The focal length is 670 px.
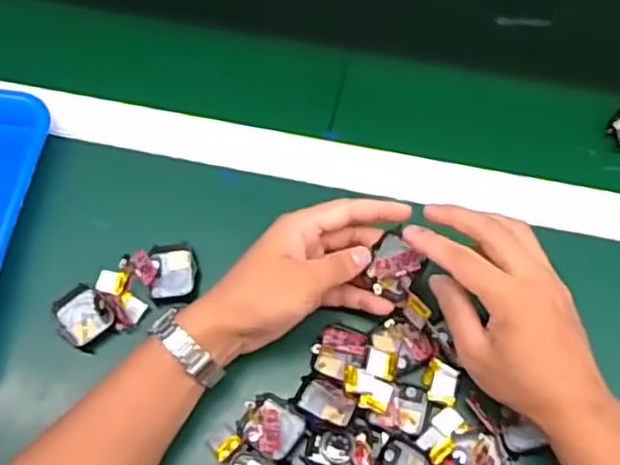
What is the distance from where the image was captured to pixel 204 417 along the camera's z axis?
45.2cm

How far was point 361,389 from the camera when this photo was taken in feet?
1.450

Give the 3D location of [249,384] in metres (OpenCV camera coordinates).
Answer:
(-0.043, 0.106, 0.460)

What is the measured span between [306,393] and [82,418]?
0.146 metres

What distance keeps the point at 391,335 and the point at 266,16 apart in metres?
0.555

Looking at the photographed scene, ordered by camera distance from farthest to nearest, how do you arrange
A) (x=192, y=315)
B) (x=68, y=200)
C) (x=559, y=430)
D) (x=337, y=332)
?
(x=68, y=200) → (x=337, y=332) → (x=192, y=315) → (x=559, y=430)

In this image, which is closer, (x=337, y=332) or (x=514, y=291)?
(x=514, y=291)

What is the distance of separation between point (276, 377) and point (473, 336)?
0.143 metres

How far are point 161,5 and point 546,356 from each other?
0.592 metres

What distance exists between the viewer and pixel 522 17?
1092 mm

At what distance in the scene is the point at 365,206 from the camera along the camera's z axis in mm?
447

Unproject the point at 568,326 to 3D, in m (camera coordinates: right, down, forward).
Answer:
(0.152, 0.055, 0.385)

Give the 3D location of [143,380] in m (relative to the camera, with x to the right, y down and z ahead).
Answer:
(-0.102, 0.091, 0.405)

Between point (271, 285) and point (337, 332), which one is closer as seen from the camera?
point (271, 285)

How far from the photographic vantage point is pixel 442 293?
0.428m

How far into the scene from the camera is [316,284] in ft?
1.407

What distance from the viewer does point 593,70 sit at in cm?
126.0

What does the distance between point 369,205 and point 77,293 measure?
0.225 m

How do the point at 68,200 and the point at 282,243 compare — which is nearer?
the point at 282,243

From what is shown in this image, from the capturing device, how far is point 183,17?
2.585ft

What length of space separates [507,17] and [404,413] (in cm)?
83.4

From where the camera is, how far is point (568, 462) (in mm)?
381

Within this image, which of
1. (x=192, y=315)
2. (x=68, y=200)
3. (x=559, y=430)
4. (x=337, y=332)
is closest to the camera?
(x=559, y=430)
